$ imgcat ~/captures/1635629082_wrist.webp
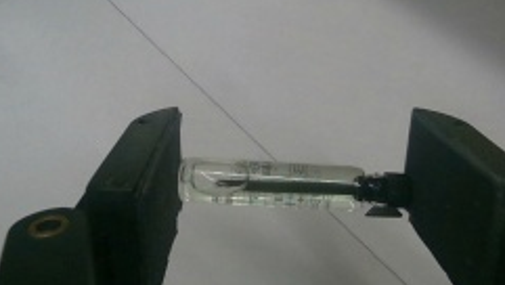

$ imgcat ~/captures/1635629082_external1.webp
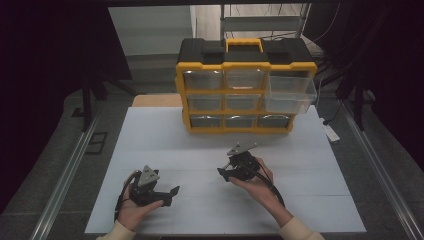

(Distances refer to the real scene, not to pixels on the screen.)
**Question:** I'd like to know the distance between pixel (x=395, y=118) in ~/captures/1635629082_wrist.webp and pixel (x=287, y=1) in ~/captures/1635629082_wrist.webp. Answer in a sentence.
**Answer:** From pixel (x=395, y=118) in ~/captures/1635629082_wrist.webp to pixel (x=287, y=1) in ~/captures/1635629082_wrist.webp it is 6.7 centimeters.

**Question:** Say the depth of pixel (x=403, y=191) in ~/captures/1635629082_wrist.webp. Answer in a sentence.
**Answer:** The camera sees pixel (x=403, y=191) in ~/captures/1635629082_wrist.webp at a depth of 9.0 centimeters.

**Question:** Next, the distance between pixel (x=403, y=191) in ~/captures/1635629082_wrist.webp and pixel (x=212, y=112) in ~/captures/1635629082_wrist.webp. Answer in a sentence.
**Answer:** Measured point to point, pixel (x=403, y=191) in ~/captures/1635629082_wrist.webp and pixel (x=212, y=112) in ~/captures/1635629082_wrist.webp are 9.4 centimeters apart.

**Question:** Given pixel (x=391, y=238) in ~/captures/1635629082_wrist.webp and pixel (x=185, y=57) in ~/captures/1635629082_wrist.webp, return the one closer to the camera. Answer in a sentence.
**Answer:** Of pixel (x=391, y=238) in ~/captures/1635629082_wrist.webp and pixel (x=185, y=57) in ~/captures/1635629082_wrist.webp, the lower depth value goes to pixel (x=391, y=238) in ~/captures/1635629082_wrist.webp.

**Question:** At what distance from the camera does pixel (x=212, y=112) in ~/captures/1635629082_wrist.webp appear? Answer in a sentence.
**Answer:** The distance between the lens and pixel (x=212, y=112) in ~/captures/1635629082_wrist.webp is 17.0 centimeters.

